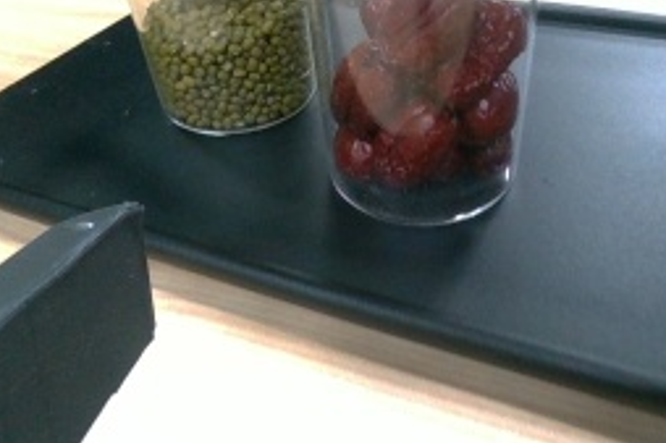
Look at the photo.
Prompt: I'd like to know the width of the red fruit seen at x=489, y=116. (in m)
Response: 0.020 m

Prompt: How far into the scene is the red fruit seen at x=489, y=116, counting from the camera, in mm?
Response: 158 mm

